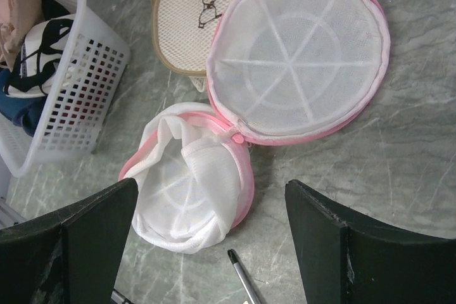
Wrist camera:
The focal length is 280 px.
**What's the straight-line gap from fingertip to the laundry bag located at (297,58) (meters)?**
0.170m

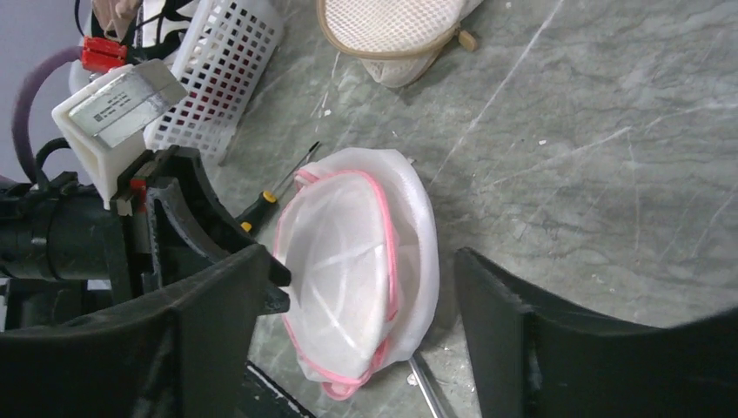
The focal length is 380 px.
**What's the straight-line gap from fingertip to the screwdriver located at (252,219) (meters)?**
0.261m

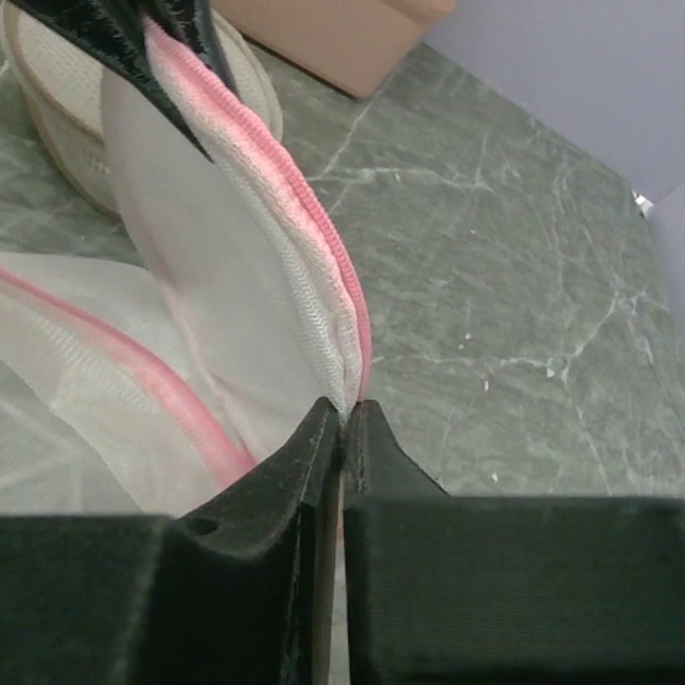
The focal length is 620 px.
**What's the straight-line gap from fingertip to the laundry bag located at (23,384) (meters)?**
0.171m

